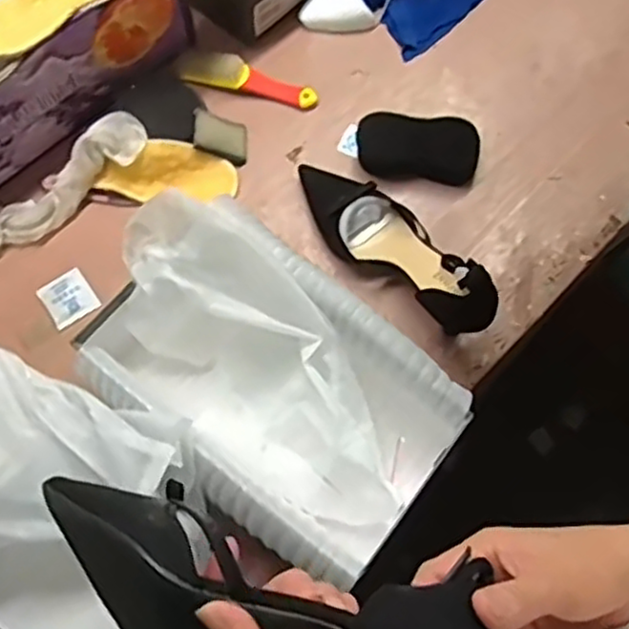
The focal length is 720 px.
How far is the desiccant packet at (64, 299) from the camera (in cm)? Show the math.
Edges: (47, 313), (91, 287)
Physical size ~ 5.0 cm
Size in pixels = sqrt((91 - 47)**2 + (313 - 287)**2) = 51 px
Depth = focal length * physical size / size in pixels = 720 * 5.0 / 51 = 70.6 cm
